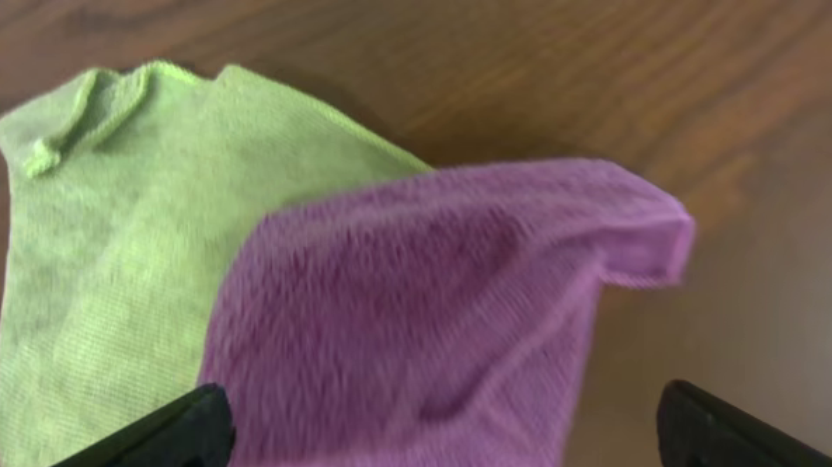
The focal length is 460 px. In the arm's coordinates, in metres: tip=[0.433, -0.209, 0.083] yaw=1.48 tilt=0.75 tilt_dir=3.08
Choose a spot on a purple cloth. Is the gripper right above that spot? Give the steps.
Purple cloth: pixel (400, 330)
Where the gripper would land: (441, 412)
Error right in the picture ≈ -0.012 m
Error up in the picture ≈ 0.023 m
Picture right, in the arm's axes = (cos(yaw), sin(yaw)) = (cos(1.48), sin(1.48)) = (0.091, 0.996)
Picture up, in the arm's axes = (-sin(yaw), cos(yaw)) = (-0.996, 0.091)
Move = error right × picture right + error up × picture up = -0.012 × (0.091, 0.996) + 0.023 × (-0.996, 0.091) = (-0.024, -0.010) m
Target = tip + move = (0.433, -0.209) + (-0.024, -0.010) = (0.409, -0.219) m
Length of the move = √((-0.024)² + (-0.010)²) = 0.026 m
Lined up (within 0.02 m)? 0.026 ≥ 0.02, so no
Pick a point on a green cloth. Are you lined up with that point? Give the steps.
Green cloth: pixel (100, 345)
Where the gripper would land: (441, 412)
Error right in the picture ≈ -0.120 m
Error up in the picture ≈ 0.020 m
Picture right, in the arm's axes = (cos(yaw), sin(yaw)) = (cos(1.48), sin(1.48)) = (0.091, 0.996)
Picture up, in the arm's axes = (-sin(yaw), cos(yaw)) = (-0.996, 0.091)
Move = error right × picture right + error up × picture up = -0.120 × (0.091, 0.996) + 0.020 × (-0.996, 0.091) = (-0.031, -0.118) m
Target = tip + move = (0.433, -0.209) + (-0.031, -0.118) = (0.402, -0.327) m
Length of the move = √((-0.031)² + (-0.118)²) = 0.122 m
Lined up (within 0.02 m)? 0.122 ≥ 0.02, so no
